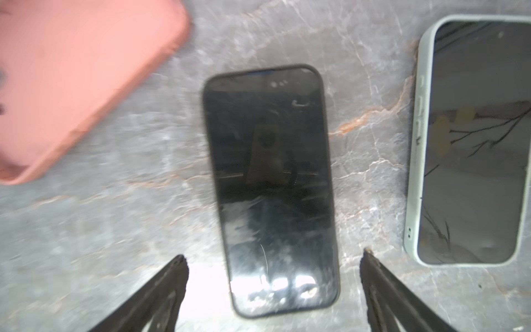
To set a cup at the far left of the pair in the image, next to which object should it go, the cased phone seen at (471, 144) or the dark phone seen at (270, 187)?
The dark phone.

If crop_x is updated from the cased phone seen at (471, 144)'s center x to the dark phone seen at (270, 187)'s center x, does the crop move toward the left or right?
Left.

